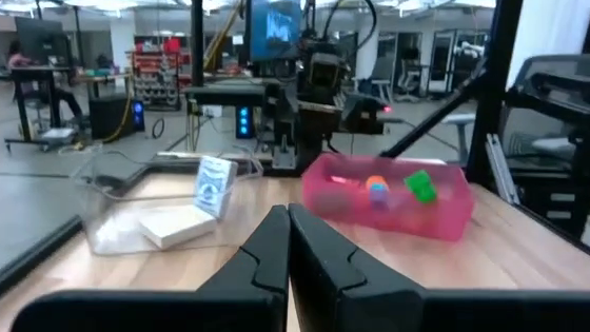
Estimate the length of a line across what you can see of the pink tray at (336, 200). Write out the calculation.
Physical size ≈ 24.4 cm
Opposite edges: (302, 179), (473, 206)
Apparent size = √((473 − 302)² + (206 − 179)²) = 173 px
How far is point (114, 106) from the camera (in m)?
4.411
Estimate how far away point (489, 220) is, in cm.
55.9
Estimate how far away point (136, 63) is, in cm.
496.9
